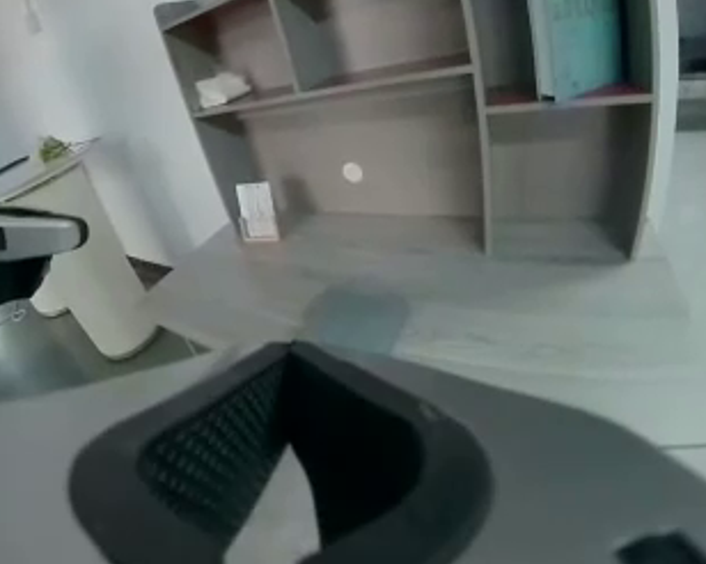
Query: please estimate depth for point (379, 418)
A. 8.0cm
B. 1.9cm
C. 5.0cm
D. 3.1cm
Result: A.
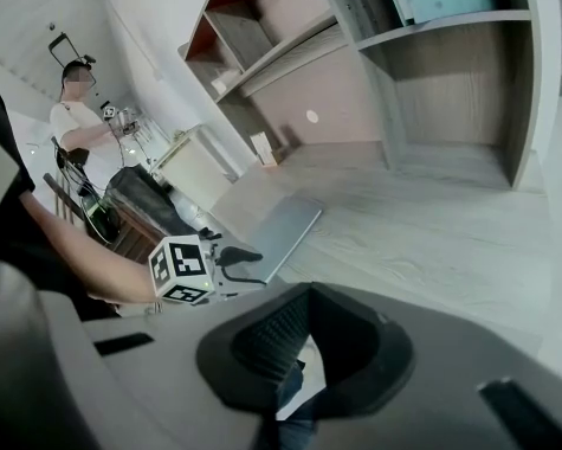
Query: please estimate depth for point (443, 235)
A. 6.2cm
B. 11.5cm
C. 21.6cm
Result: C.
